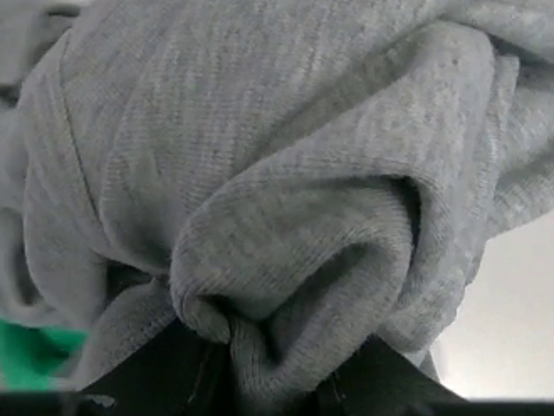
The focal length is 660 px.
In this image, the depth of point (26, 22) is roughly 36.9 cm.
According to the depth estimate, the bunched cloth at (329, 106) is 10.5 cm from the camera.
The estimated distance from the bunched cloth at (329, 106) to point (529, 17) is 4.0 cm.
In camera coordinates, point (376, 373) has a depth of 8.5 cm.
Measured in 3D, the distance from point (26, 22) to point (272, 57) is 30.8 cm.
